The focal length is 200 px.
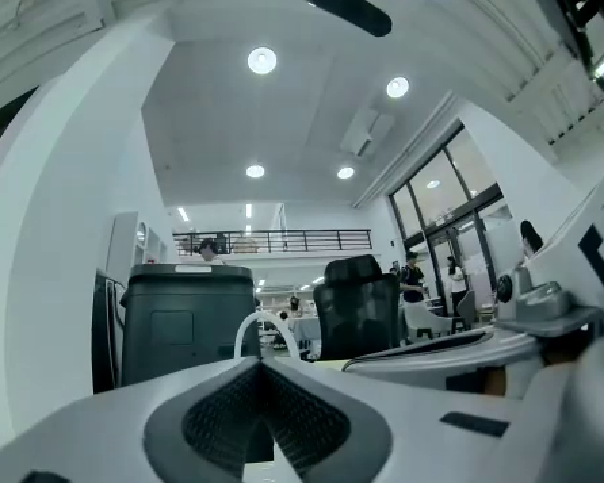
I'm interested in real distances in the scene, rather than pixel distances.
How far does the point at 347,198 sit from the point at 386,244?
1974 mm

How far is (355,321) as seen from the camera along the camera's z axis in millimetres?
1116

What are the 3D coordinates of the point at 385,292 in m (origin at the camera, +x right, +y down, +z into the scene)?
(0.473, 0.280, 1.123)

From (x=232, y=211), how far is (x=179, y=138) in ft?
8.747

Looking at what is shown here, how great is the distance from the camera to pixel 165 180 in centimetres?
500.6

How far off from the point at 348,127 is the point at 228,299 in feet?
17.274

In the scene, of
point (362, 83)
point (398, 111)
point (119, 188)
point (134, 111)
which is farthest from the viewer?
point (398, 111)

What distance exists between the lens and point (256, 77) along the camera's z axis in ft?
11.447

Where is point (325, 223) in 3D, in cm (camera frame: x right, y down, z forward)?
(75.5, -55.9, 658.1)

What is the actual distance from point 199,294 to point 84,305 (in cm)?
39.5

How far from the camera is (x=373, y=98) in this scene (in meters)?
4.164

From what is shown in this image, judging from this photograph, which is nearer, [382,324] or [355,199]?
[382,324]

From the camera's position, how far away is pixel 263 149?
16.287 feet

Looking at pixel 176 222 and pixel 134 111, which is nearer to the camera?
pixel 134 111

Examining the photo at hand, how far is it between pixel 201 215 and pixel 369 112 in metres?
5.363

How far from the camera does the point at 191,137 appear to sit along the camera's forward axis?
13.820ft

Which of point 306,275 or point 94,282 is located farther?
point 306,275

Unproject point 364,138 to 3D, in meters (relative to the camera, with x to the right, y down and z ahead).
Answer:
(1.539, -2.423, 4.676)

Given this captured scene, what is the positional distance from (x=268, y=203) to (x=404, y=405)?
264.13 inches

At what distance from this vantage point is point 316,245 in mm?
6209

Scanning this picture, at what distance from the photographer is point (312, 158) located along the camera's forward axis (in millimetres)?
5459

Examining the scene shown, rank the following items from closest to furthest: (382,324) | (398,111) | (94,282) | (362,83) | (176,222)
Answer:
(94,282) → (382,324) → (362,83) → (398,111) → (176,222)

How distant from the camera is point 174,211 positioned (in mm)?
5657
